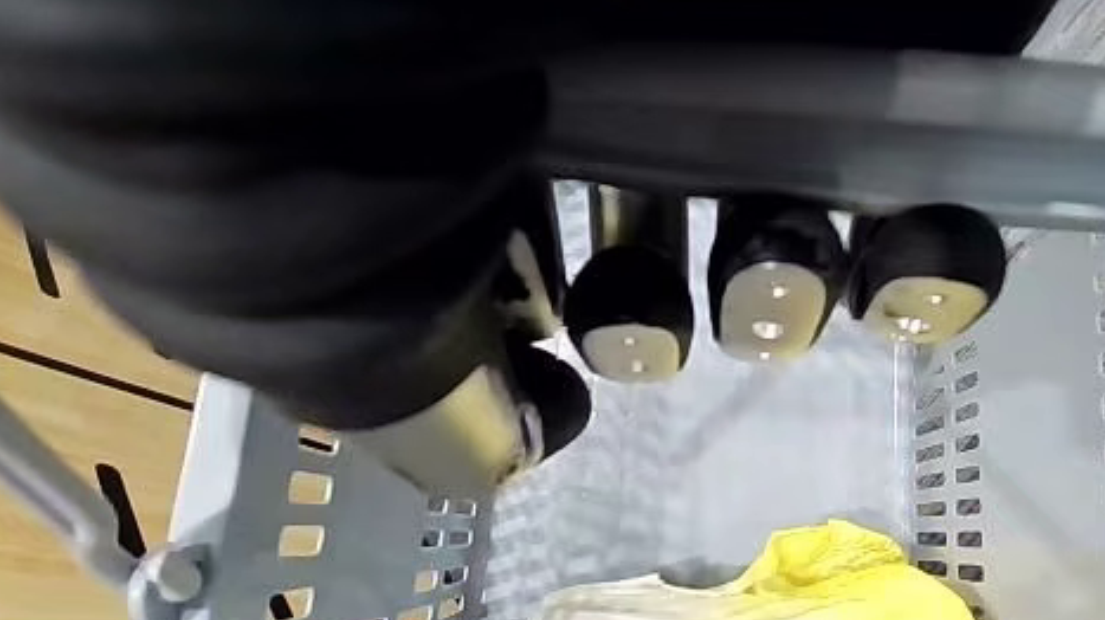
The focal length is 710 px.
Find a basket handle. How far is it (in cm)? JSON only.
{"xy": [968, 140], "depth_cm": 6.9}
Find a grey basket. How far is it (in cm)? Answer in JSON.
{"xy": [351, 564], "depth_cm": 21.8}
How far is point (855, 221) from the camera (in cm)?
8.3
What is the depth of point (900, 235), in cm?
7.7
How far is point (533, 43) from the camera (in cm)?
5.7
